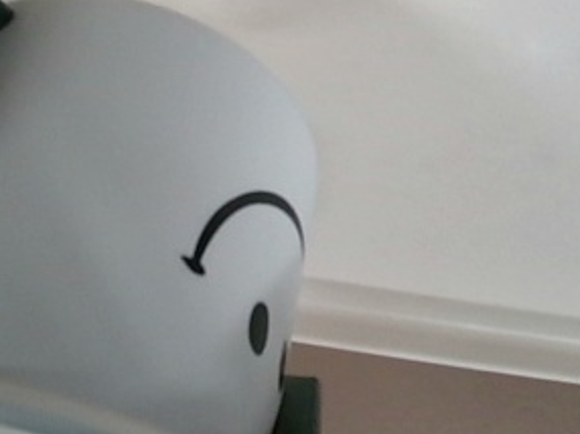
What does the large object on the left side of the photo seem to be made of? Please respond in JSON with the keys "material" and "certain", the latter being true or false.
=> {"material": "smooth, matte material, possibly plastic or ceramic", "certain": false}
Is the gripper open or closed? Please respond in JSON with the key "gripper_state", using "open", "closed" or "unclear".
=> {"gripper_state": "unclear"}
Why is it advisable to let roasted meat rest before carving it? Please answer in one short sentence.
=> Resting helps the meat retain its juices when it is carved.
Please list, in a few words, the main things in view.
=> White smiley-faced object, pale surface, ridged pale strip, brownish area, dark pieces at edges.
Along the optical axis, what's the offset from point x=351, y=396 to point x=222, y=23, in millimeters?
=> -75mm.
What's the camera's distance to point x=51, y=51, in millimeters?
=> 133mm.
